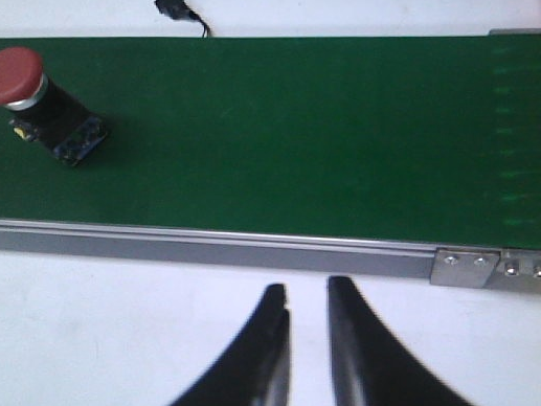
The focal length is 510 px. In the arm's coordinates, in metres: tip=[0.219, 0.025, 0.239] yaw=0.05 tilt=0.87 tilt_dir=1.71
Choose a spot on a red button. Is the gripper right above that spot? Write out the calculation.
Red button: at (7, 79)
Where the gripper would land: (354, 400)
Gap right in the image ≈ -0.172 m
Gap up in the image ≈ 0.158 m
Image right, in the arm's axes = (cos(yaw), sin(yaw)) = (cos(0.05), sin(0.05)) = (0.999, 0.050)
Image up, in the arm's axes = (-sin(yaw), cos(yaw)) = (-0.050, 0.999)
Move = gap right · image right + gap up · image up = -0.172 · (0.999, 0.050) + 0.158 · (-0.050, 0.999) = (-0.180, 0.149) m
Target = tip + move = (0.219, 0.025) + (-0.180, 0.149) = (0.039, 0.174) m
Distance to move = √((-0.180)² + 0.149²) = 0.234 m
Lined up (within 0.02 m)? 0.234 ≥ 0.02, so no
